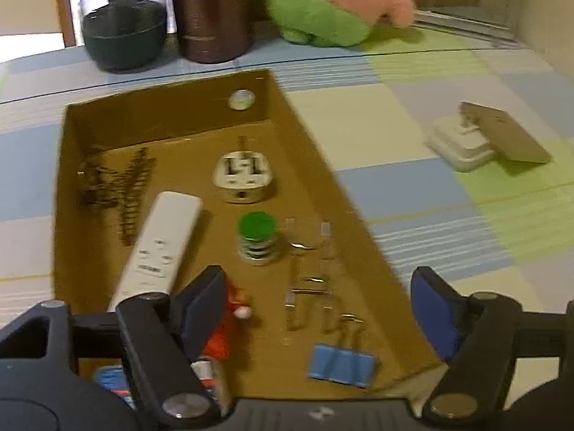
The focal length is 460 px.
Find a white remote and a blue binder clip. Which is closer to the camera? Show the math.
White remote: pixel (163, 246), depth ≈ 34.1 cm
Blue binder clip: pixel (341, 363), depth ≈ 28.4 cm
Depths: 28.4 < 34.1
Answer: blue binder clip
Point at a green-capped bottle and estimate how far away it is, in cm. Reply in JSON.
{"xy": [259, 236], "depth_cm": 33.8}
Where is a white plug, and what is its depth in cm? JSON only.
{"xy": [243, 176], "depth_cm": 40.2}
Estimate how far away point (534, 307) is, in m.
0.332
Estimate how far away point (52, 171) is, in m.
0.417
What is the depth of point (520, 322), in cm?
8.8
